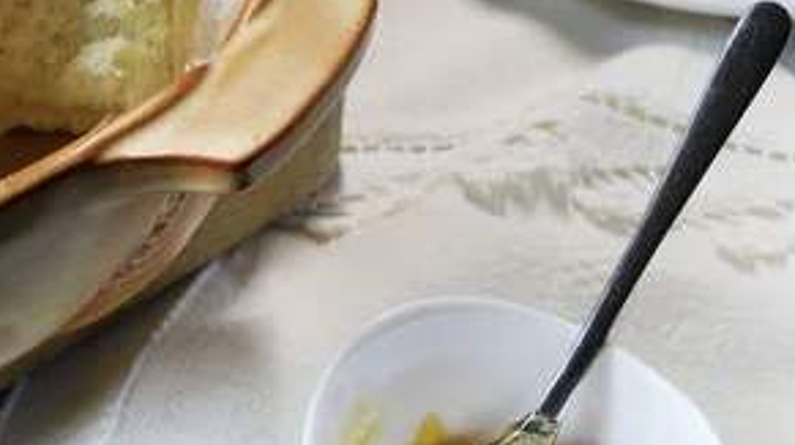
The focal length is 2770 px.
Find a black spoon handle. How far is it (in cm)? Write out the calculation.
Location: (678, 178)
Opposite edges: (547, 413), (777, 4)
Size in pixels = sqrt((777 - 547)^2 + (413 - 4)^2) = 469 px
Physical size ≈ 8.7 cm
Distance = focal length * physical size / size in pixels = 2770 * 8.7 / 469 = 51.4 cm
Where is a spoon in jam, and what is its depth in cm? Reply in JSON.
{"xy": [640, 249], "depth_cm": 51.1}
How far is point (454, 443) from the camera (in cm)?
50.3
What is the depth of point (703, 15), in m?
0.631
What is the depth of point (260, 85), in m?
0.469
